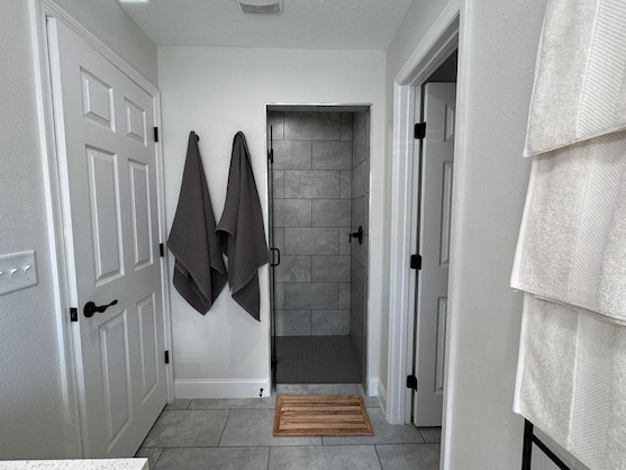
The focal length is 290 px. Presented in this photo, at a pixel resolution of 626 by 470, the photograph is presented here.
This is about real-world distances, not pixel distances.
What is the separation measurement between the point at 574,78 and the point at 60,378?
68.6 inches

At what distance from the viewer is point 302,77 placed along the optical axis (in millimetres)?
1953

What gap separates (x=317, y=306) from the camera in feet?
10.2

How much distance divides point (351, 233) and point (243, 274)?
53.4 inches

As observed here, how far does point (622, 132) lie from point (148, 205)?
6.45 feet

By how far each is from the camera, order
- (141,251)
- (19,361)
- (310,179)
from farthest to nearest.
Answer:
(310,179) → (141,251) → (19,361)

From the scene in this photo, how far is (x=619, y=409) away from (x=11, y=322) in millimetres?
1497

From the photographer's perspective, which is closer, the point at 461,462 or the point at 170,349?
the point at 461,462

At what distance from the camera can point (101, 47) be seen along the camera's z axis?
4.39 ft

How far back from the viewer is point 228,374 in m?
2.09

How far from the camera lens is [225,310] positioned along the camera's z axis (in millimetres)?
2049

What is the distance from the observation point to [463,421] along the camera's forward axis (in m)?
1.05

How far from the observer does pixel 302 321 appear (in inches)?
123

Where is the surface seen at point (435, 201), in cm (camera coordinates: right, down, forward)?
(70, -19, 170)

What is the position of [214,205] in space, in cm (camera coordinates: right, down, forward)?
(-68, -20, 198)

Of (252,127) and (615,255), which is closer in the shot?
(615,255)

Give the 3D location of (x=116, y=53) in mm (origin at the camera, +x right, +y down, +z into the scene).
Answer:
(-995, -913, 1460)

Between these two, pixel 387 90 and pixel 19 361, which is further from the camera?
pixel 387 90

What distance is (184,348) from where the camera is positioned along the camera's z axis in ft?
6.78

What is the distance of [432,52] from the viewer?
1.32m

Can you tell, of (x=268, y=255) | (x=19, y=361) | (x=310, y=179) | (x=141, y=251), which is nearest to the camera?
(x=19, y=361)

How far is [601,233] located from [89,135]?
5.54 feet

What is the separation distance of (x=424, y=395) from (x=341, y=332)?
1.37 m
